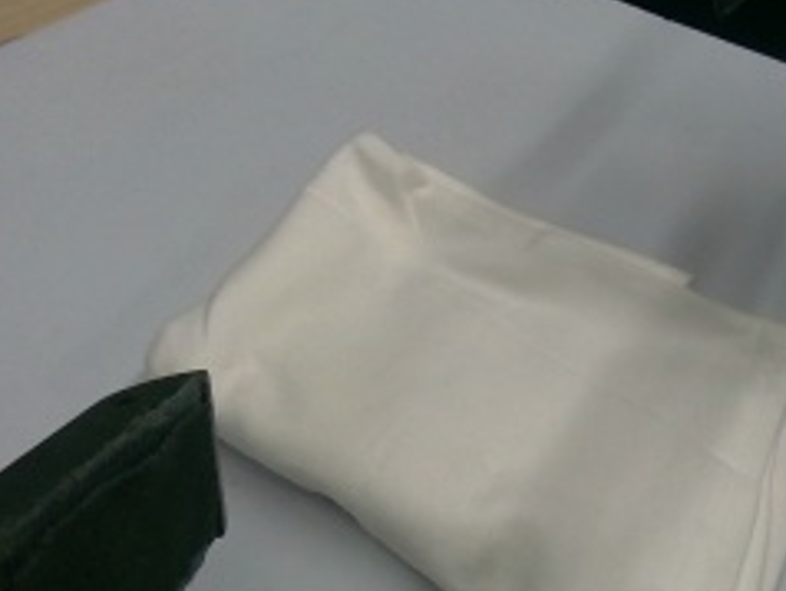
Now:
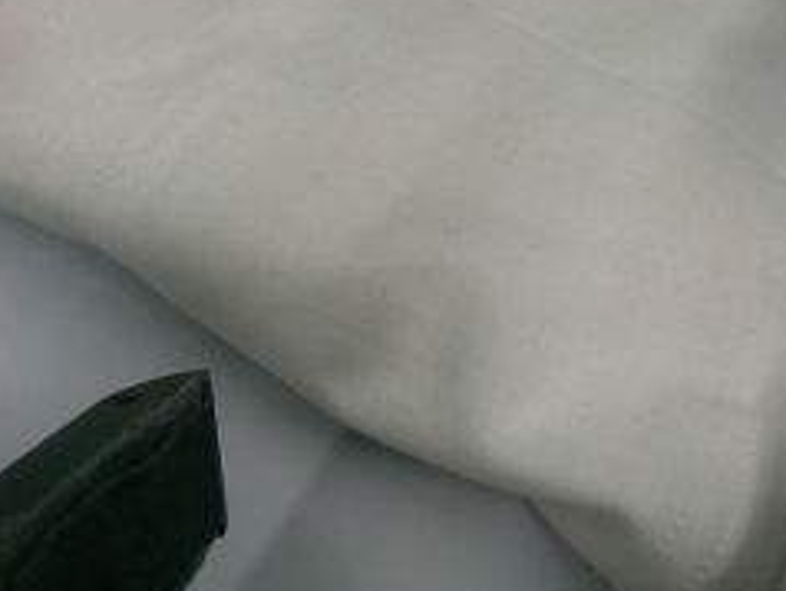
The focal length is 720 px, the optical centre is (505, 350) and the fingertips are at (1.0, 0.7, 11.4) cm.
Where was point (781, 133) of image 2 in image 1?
[715, 429]
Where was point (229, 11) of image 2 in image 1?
[403, 364]
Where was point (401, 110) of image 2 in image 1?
[497, 422]
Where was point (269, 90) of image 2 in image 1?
[427, 414]
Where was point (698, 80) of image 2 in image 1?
[669, 398]
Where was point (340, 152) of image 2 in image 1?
[466, 450]
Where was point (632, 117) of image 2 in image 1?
[628, 422]
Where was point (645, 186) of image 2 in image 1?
[633, 466]
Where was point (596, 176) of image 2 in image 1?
[605, 460]
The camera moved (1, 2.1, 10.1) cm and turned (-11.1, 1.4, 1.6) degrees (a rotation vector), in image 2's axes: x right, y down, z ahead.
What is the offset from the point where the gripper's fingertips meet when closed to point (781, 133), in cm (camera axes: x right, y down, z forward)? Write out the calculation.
Match in image 1: (715, 429)
Lens distortion: small
Corrected for the turn = (715, 429) rotated by (11.1, -1.4, -1.6) degrees = (696, 283)
Disparity in y = 283 - 133 = 150 px
Pixels from centre = 283 - 350 = -67 px
Depth = (focal length × move down - pixels from centre × move ahead) / disparity = (720 × 2.1 - (-67) × 10.1) / 150 = (1512 - (-676.7)) / 150 = 2188.7 / 150 = 14.6 cm
Right of the camera = (x - centre x) × depth / focal length = (781 - 505) × 14.6 / 720 = 5.6 cm
Down from the camera = (y - centre y) × depth / focal length = (133 - 350) × 14.6 / 720 = -4.4 cm
Offset = (right, down, depth) - fingertips = (5.6, -4.4, 14.6) - (1.0, 0.7, 11.4) = (4.6, -5.1, 3.2) cm
If I closed now, would that point be between the fingertips? no
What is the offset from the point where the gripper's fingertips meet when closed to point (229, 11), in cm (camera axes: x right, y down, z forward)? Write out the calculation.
Match in image 1: (403, 364)
Lens distortion: small
Corrected for the turn = (403, 364) rotated by (11.1, -1.4, -1.6) degrees = (382, 226)
Disparity in y = 226 - 11 = 215 px
Pixels from centre = 226 - 350 = -124 px
Depth = (focal length × move down - pixels from centre × move ahead) / disparity = (720 × 2.1 - (-124) × 10.1) / 215 = (1512 - (-1252.4)) / 215 = 2764.4 / 215 = 12.9 cm
Right of the camera = (x - centre x) × depth / focal length = (229 - 505) × 12.9 / 720 = -4.9 cm
Down from the camera = (y - centre y) × depth / focal length = (11 - 350) × 12.9 / 720 = -6.1 cm
Offset = (right, down, depth) - fingertips = (-4.9, -6.1, 12.9) - (1.0, 0.7, 11.4) = (-5.9, -6.8, 1.5) cm
If I closed now, would that point be between the fingertips? no
